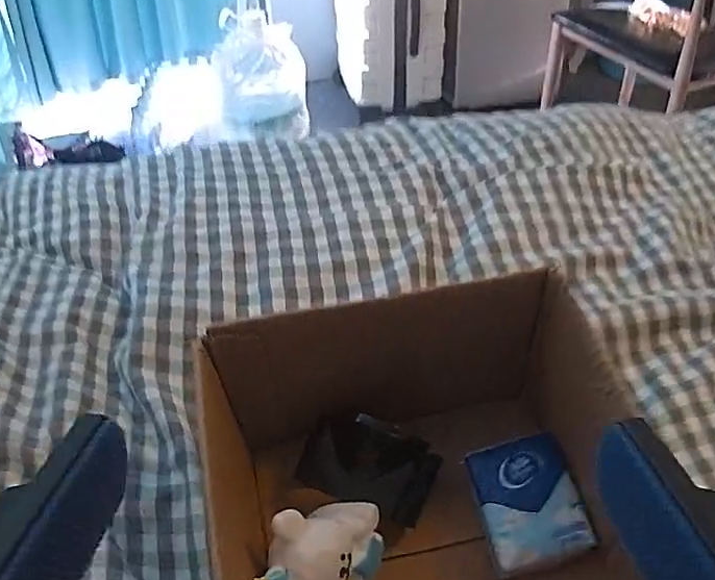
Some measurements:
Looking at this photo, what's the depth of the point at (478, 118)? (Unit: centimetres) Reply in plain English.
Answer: Along the camera's viewing axis, the point at (478, 118) is 61.4 centimetres out.
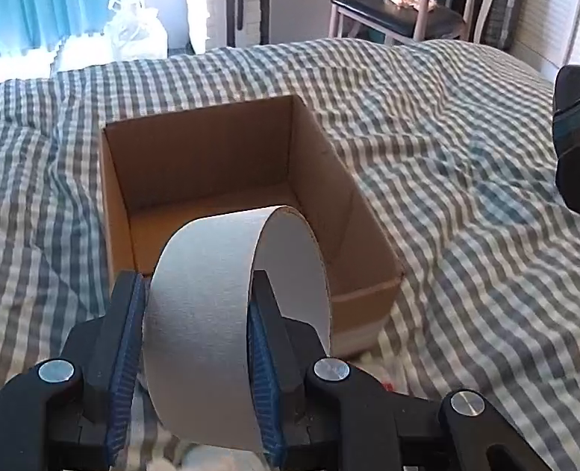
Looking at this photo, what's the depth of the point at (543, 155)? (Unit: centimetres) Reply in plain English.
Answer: Along the camera's viewing axis, the point at (543, 155) is 51.4 centimetres out.
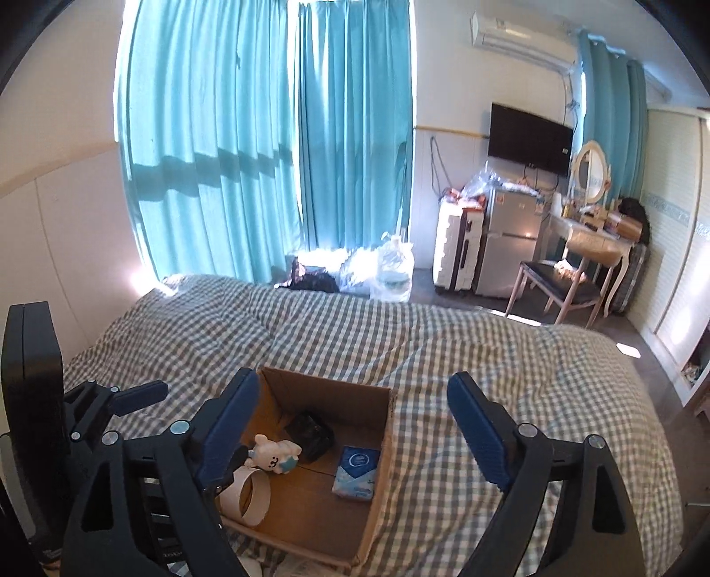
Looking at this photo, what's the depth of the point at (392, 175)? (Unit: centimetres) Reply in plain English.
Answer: Along the camera's viewing axis, the point at (392, 175) is 205.4 centimetres out.
